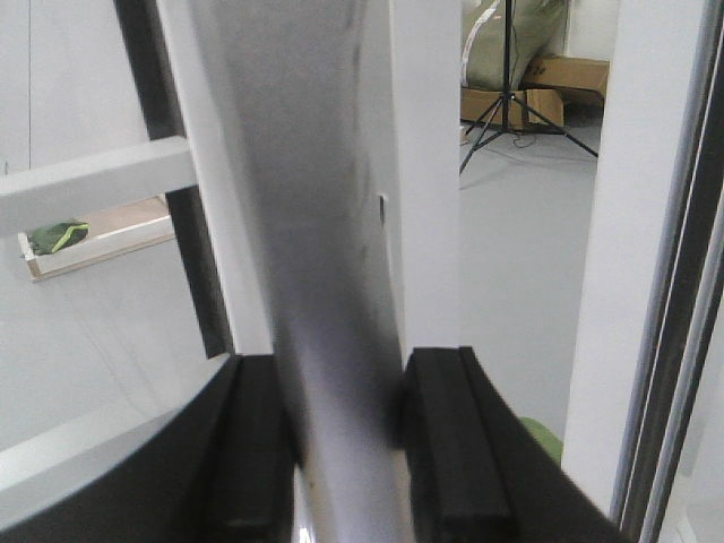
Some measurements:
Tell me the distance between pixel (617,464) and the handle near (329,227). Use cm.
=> 41.4
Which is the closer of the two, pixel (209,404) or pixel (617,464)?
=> pixel (209,404)
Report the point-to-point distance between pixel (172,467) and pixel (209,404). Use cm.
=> 1.6
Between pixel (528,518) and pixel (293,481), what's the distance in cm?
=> 4.3
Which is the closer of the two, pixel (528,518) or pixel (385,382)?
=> pixel (528,518)
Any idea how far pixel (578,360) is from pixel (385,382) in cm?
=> 35.0
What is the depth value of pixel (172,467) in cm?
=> 7.4
